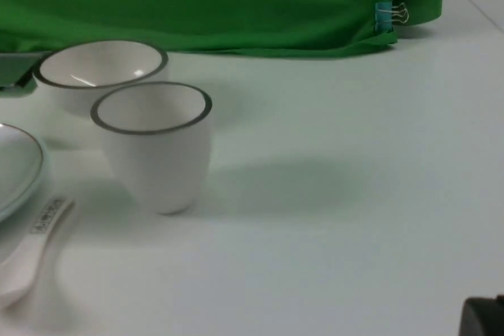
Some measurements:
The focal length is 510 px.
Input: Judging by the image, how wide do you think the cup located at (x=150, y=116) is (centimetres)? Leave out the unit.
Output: 6.9
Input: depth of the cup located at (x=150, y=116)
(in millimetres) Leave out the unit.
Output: 376
